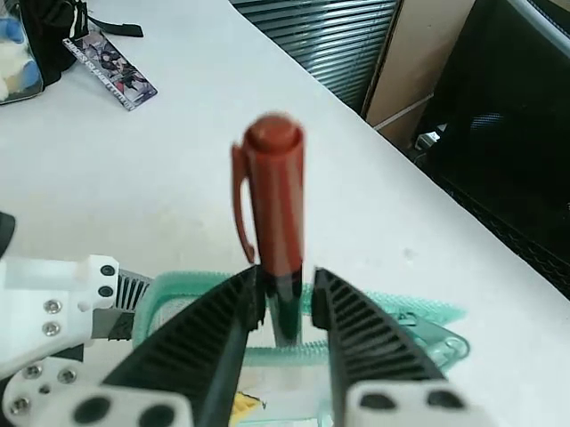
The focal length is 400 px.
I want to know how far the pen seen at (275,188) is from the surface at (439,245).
~41.9 centimeters.
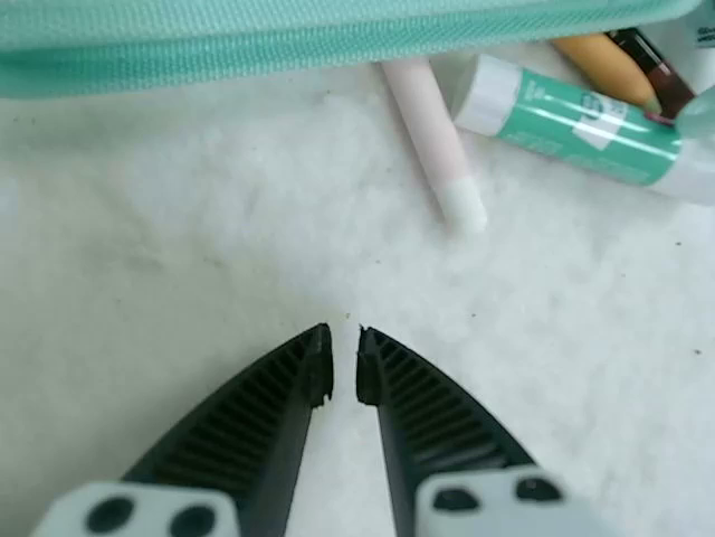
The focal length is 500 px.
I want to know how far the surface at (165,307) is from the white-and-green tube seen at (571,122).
~13.8 centimeters.
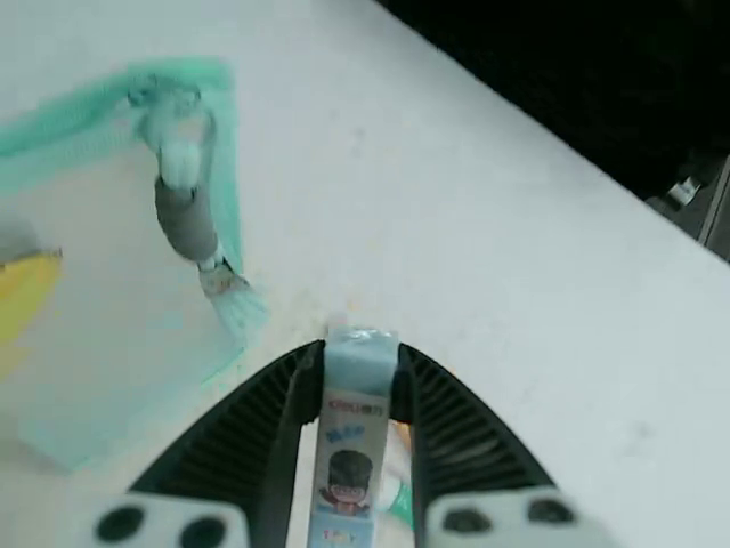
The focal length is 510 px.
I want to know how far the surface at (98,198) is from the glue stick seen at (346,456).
~31.3 centimeters.
